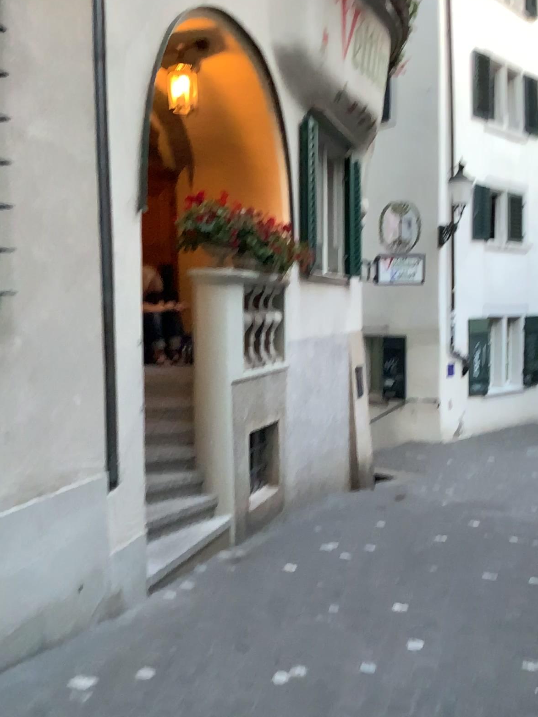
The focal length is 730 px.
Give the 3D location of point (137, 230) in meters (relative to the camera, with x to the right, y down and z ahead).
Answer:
(-0.80, -0.78, 4.51)

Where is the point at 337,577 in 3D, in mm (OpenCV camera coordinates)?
(457, 1466, 4886)

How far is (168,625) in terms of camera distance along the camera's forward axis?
4.08 m

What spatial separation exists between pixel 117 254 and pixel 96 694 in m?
2.30

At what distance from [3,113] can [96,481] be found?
1.95 m

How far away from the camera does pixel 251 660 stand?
366cm

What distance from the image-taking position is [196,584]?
480cm

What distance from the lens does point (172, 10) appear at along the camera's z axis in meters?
4.70

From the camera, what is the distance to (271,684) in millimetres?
3378

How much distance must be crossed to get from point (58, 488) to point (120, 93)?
227 cm

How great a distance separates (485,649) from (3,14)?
395 cm

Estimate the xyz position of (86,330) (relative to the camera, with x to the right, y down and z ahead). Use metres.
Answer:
(-0.98, -0.15, 3.97)

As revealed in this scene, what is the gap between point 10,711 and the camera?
2965 millimetres

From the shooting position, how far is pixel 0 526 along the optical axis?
10.9ft

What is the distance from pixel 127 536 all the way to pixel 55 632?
31.6 inches

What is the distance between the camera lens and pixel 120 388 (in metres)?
4.30

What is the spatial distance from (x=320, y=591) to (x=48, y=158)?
9.90 feet

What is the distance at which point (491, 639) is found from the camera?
13.3 ft
